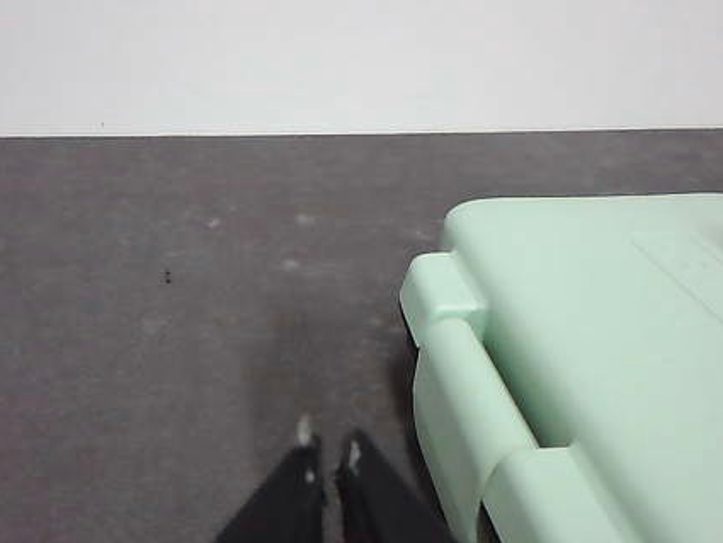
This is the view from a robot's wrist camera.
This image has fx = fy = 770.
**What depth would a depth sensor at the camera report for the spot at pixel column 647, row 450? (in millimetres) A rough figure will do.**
206 millimeters

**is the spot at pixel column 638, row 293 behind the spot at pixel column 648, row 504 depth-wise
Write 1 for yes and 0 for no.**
1

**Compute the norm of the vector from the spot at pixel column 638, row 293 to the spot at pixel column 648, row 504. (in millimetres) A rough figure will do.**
109 millimeters

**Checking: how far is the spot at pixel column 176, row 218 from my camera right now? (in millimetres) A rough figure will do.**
536 millimeters

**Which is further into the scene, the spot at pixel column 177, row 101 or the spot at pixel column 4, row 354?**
the spot at pixel column 177, row 101

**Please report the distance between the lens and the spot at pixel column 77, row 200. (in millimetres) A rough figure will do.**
555 millimeters

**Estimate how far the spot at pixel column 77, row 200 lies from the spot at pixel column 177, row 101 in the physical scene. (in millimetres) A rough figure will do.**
172 millimeters

